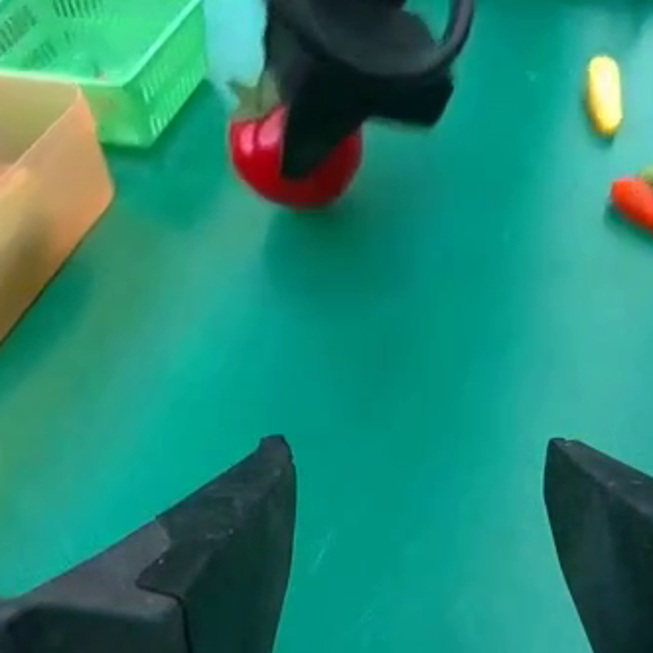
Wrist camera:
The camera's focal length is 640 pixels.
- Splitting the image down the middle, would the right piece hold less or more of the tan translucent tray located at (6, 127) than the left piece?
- Less
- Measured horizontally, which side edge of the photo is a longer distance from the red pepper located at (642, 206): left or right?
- Left
